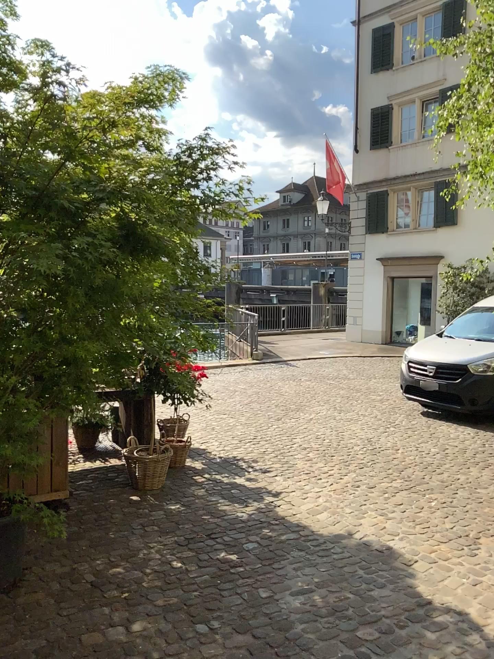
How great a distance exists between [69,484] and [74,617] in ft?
7.01

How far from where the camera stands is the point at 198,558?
3.29 meters

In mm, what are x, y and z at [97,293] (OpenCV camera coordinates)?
(-822, -186, 2986)

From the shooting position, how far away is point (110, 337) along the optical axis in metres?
3.15

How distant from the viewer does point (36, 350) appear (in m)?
2.90

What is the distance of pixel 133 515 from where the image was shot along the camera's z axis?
397cm

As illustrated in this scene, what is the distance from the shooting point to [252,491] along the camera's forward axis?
14.8 ft

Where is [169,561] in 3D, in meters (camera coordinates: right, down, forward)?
(-0.47, 1.39, 3.25)

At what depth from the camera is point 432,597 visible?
288 cm

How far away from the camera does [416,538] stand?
359cm

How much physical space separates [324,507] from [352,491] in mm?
416

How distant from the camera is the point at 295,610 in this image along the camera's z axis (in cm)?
273

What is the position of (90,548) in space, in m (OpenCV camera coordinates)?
(-0.98, 1.37, 3.40)

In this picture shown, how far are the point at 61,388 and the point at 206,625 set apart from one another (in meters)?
1.46

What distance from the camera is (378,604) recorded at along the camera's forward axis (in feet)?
9.14

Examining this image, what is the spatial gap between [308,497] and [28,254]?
297cm
